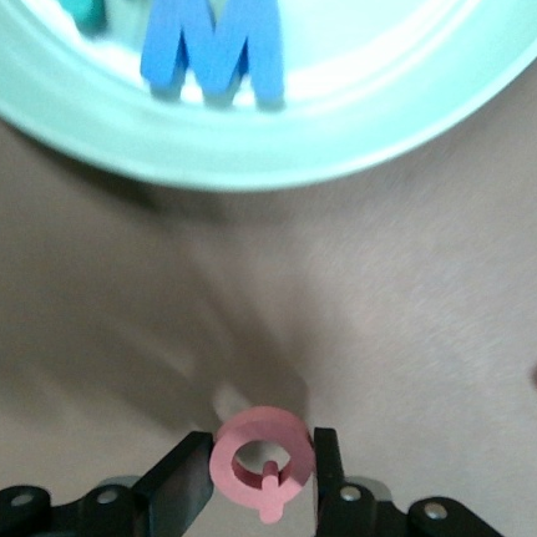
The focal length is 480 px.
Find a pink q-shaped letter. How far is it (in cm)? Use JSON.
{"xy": [264, 492], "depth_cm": 14.8}
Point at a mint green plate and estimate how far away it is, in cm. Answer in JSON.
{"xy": [391, 62], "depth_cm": 13.6}
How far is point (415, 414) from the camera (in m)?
0.171
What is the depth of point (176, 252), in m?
0.153
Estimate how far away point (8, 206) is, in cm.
14.7
